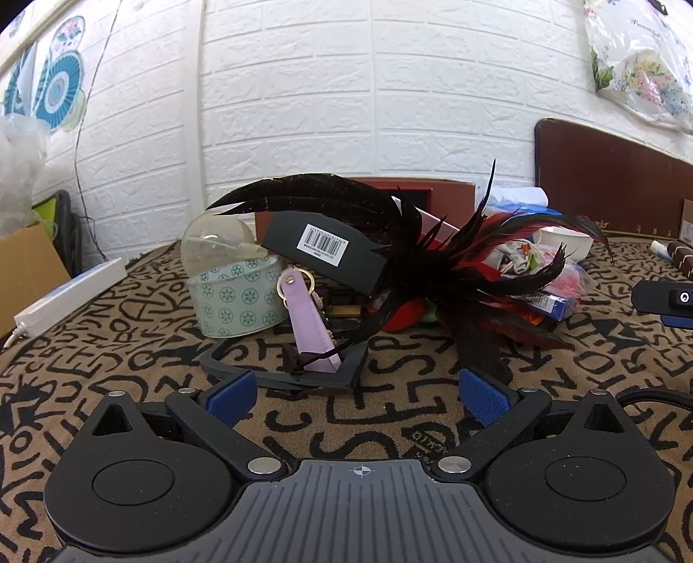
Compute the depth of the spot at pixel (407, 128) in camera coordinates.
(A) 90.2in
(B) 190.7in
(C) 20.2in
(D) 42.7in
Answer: (C) 20.2in
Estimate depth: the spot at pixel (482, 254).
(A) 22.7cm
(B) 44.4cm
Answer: (A) 22.7cm
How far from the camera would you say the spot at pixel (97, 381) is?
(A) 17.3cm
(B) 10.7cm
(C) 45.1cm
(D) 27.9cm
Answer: (A) 17.3cm
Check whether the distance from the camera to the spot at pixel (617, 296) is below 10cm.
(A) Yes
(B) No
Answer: (B) No
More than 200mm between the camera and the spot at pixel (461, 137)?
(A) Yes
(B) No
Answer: (A) Yes
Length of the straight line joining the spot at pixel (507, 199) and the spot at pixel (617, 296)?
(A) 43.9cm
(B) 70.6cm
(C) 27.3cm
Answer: (C) 27.3cm
